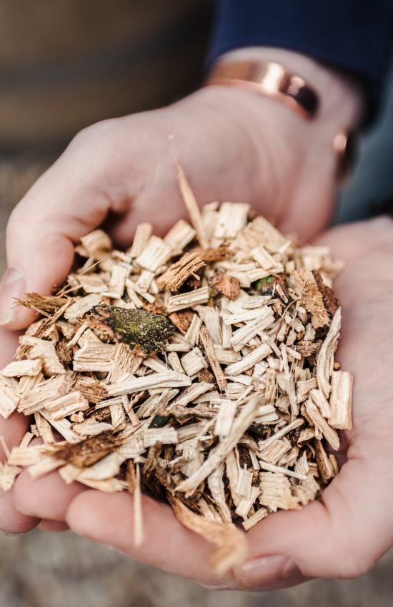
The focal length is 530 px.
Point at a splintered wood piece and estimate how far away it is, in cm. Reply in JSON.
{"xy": [221, 448], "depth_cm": 16.2}
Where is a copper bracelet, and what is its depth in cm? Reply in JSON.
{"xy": [268, 83], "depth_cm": 25.0}
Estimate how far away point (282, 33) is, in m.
0.254
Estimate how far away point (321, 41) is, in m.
0.254
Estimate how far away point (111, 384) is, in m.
0.176
